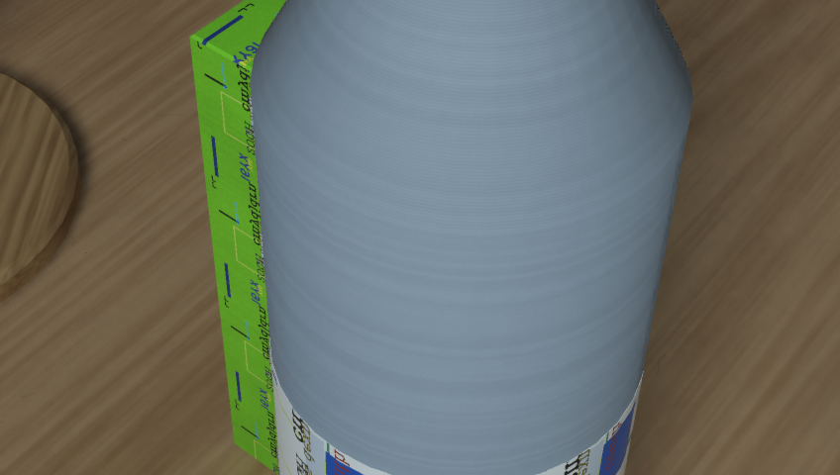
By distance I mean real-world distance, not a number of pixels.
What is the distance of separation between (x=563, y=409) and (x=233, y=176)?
14.5 centimetres

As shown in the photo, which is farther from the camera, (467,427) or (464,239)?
(467,427)

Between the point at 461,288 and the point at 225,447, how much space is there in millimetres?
260

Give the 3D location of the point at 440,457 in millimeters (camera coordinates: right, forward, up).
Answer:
(4, 334, -46)

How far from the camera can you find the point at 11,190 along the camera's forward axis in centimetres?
60.3

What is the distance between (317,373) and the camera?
333 millimetres

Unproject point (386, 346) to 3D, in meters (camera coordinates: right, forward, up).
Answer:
(-0.007, 0.313, -0.022)

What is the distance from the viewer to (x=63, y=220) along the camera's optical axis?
23.52 inches

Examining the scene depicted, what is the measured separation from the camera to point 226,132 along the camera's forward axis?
0.427 m

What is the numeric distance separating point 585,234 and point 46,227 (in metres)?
0.343

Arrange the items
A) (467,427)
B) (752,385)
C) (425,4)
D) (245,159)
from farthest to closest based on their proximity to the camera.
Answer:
(752,385) > (245,159) > (467,427) > (425,4)

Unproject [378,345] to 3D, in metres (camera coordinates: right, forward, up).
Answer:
(-0.008, 0.313, -0.021)

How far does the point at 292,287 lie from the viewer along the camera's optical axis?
0.322 m

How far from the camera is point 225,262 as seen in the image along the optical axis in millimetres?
469

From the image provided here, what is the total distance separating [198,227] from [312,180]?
32.5 cm

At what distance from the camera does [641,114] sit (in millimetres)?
292

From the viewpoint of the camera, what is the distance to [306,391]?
0.343 m

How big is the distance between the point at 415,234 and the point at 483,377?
4.2cm

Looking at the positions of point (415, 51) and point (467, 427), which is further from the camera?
point (467, 427)

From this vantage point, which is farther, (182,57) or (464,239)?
(182,57)

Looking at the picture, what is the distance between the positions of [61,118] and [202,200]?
0.069 meters

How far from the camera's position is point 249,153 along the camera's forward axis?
42.6 centimetres

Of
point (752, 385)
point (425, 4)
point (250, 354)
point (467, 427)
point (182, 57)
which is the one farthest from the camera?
point (182, 57)
